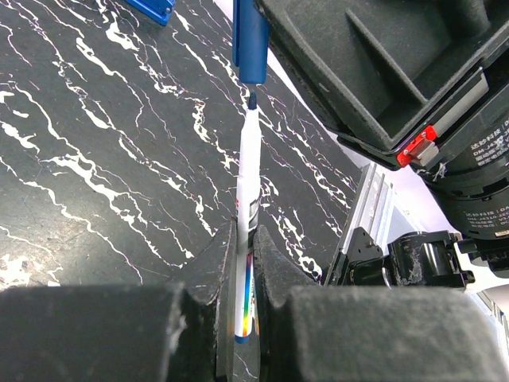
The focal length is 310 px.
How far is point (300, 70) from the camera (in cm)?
12.9
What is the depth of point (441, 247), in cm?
36.0
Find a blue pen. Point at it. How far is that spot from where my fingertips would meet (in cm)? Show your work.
Where the fingertips would meet: at (245, 232), depth ≈ 14.9 cm
Blue pen: at (250, 24), depth ≈ 11.2 cm
Forward = object depth - fingertip depth = 11.2 - 14.9 = -3.7 cm
Right of the fingertips ≈ 0.2 cm
Down from the fingertips ≈ -8.0 cm
Total distance = √(forward² + right² + down²) = √((-3.7)² + 0.2² + (-8.0)²) = 8.8 cm
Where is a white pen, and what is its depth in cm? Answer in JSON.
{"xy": [248, 181], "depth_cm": 13.1}
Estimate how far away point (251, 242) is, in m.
0.139
